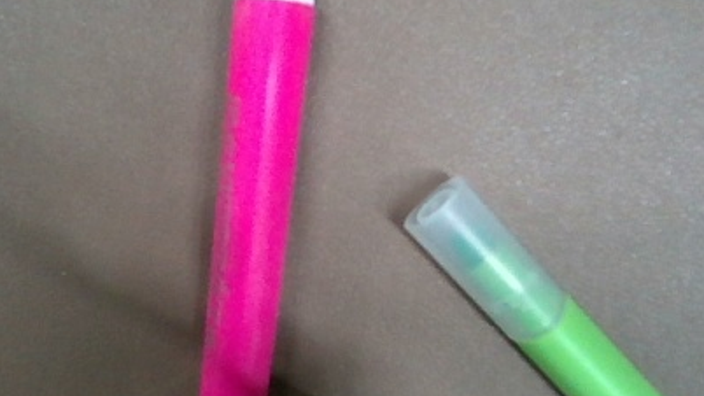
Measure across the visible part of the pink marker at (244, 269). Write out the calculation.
True size ≈ 1.5 cm
Edges: (210, 267), (282, 273)
Size in the image = √((282 - 210)² + (273 - 267)²) = 72 px
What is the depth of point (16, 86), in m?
0.142
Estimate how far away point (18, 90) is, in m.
0.142
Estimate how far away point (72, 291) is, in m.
0.151
